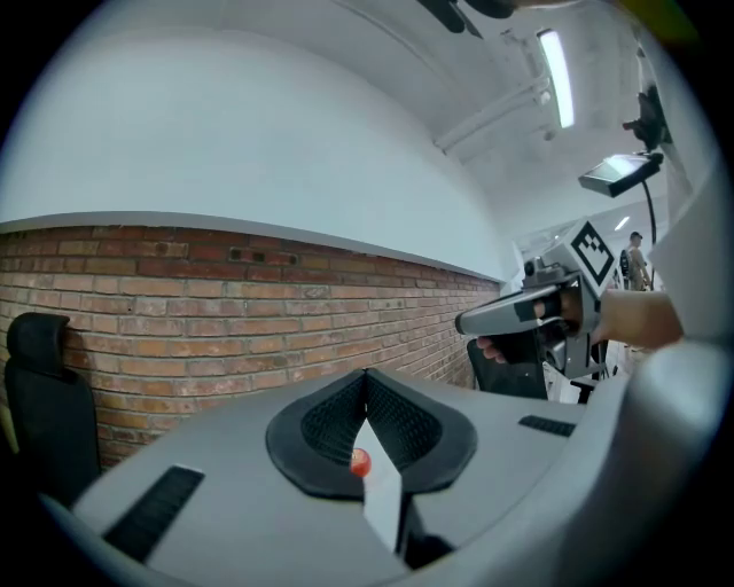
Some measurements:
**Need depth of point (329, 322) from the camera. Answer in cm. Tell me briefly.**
I'd say 65.2 centimetres.

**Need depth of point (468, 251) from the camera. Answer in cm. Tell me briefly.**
I'd say 131.8 centimetres.

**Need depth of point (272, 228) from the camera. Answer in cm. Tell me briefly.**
I'd say 45.9 centimetres.

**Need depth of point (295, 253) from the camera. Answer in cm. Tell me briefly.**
I'd say 60.5 centimetres.

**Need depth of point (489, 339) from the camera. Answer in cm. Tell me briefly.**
I'd say 17.4 centimetres.

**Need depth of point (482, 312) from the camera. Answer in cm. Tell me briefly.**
I'd say 14.8 centimetres.

